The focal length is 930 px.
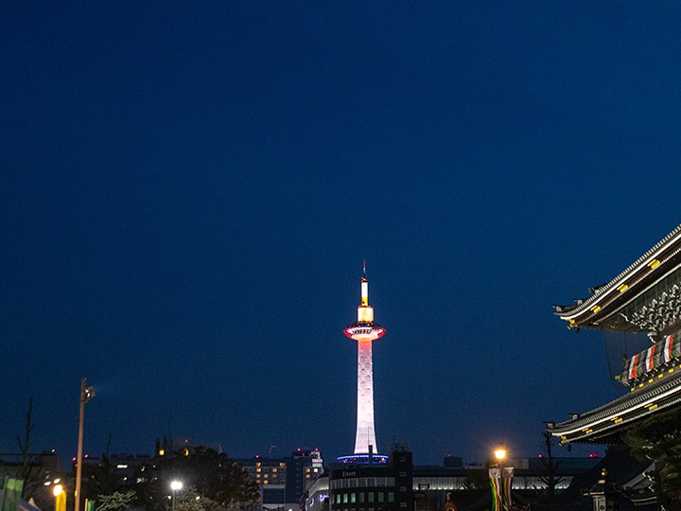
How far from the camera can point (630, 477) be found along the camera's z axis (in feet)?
162

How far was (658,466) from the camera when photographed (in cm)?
4018

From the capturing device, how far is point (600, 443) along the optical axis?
172 feet

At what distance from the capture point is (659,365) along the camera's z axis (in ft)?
149

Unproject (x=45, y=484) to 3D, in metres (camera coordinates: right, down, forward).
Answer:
(-21.84, 17.07, 70.26)

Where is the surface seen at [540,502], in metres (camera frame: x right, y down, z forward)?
(12.92, 15.94, 59.65)

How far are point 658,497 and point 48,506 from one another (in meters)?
48.8

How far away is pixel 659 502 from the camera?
40540 mm

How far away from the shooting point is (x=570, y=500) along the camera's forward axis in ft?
184

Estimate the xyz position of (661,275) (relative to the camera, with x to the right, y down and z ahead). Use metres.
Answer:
(15.19, 0.97, 43.60)

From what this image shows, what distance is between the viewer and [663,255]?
135ft

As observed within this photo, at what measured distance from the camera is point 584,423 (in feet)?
162

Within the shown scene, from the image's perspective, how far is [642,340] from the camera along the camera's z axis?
5294cm
